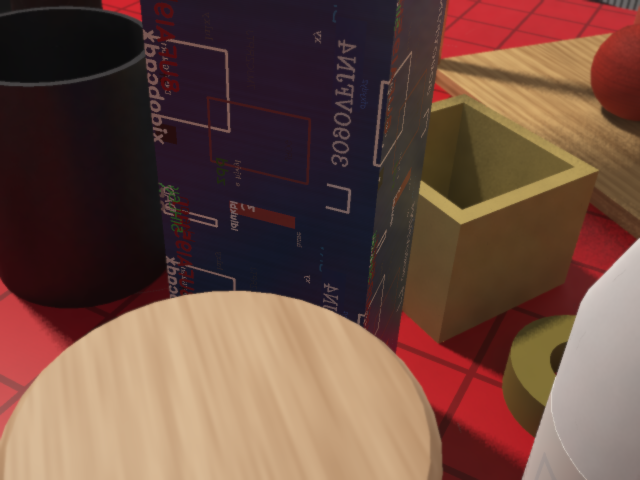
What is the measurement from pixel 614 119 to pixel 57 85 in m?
0.377

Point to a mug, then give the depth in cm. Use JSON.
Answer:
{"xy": [76, 158], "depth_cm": 30.7}

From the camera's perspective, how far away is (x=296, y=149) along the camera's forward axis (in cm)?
19.9

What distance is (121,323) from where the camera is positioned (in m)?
0.126

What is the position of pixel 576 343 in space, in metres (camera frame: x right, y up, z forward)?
(0.052, -0.021, 0.150)

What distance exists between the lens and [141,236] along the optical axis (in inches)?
13.73

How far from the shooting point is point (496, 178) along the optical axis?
390 millimetres

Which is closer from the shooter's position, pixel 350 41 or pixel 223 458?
pixel 223 458

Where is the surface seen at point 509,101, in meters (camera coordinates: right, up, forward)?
(0.134, 0.098, 0.526)

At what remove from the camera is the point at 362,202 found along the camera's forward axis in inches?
7.90

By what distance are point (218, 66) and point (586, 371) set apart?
11.6 centimetres

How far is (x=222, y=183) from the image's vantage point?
0.215 meters

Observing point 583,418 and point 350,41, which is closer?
point 583,418

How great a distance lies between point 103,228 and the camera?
1.087 feet

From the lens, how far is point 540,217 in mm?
335

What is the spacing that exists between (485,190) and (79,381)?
315mm

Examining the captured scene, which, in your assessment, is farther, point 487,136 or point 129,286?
point 487,136

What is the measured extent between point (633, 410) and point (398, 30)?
0.320ft
